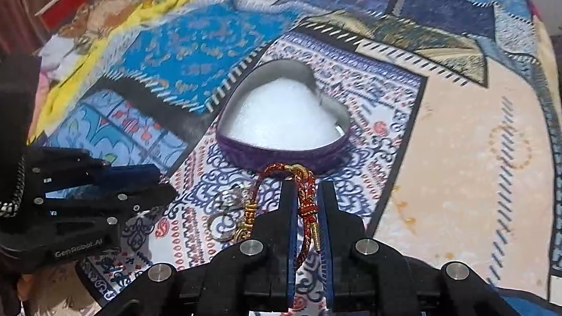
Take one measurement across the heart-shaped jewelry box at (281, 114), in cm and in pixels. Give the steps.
Physical size ~ 9.8 cm
Opposite edges: (222, 112), (350, 118)
Apparent size = sqrt((350 - 222)**2 + (118 - 112)**2) = 128 px
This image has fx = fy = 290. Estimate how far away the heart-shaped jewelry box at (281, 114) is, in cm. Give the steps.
Distance from the camera = focal length * physical size / apparent size = 290 * 9.8 / 128 = 22.2 cm
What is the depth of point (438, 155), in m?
0.232
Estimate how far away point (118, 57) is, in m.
0.367
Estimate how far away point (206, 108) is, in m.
0.271
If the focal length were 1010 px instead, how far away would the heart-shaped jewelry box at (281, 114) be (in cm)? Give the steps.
Distance from the camera = focal length * physical size / apparent size = 1010 * 9.8 / 128 = 77.3 cm
